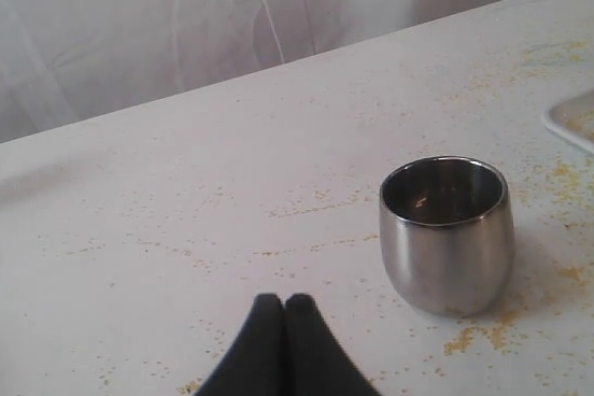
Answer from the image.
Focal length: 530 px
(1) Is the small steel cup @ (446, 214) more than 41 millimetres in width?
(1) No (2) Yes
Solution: (2) Yes
